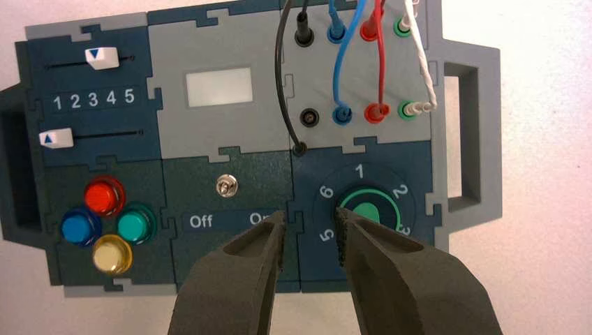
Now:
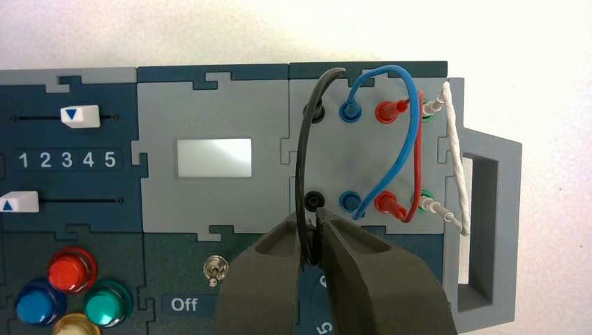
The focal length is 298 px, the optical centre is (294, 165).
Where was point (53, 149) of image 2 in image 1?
[81, 91]
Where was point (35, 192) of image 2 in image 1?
[69, 129]
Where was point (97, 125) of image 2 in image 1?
[117, 64]
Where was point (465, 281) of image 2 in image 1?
[459, 193]
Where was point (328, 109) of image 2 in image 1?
[316, 32]
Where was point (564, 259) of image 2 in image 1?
[561, 180]
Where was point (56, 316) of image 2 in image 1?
[94, 237]
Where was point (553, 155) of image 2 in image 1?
[545, 79]
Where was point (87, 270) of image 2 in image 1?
[117, 196]
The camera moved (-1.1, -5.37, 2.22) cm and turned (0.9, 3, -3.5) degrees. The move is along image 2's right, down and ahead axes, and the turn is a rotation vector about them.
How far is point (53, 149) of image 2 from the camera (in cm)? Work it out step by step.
Same point in image 1: (81, 91)
Lens distortion: small
Corrected for the turn = (81, 91) rotated by (-0.9, -3, 3.5) degrees = (63, 79)
Shift in y = 79 - 149 = -70 px
Pixels from centre = 79 - 165 = -86 px
Depth = (focal length * move down - pixels from centre * move ahead) / shift = (298 * (-5.37) - (-86) * 2.22) / (-70) = (-1600.26 - (-190.92)) / (-70) = -1409.34 / (-70) = 20.1 cm
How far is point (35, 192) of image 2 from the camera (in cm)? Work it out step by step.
Same point in image 1: (69, 129)
Lens distortion: small
Corrected for the turn = (69, 129) rotated by (-0.9, -3, 3.5) degrees = (47, 118)
Shift in y = 118 - 192 = -74 px
Pixels from centre = 118 - 165 = -47 px
Depth = (focal length * move down - pixels from centre * move ahead) / shift = (298 * (-5.37) - (-47) * 2.22) / (-74) = (-1600.26 - (-104.34)) / (-74) = -1495.92 / (-74) = 20.2 cm
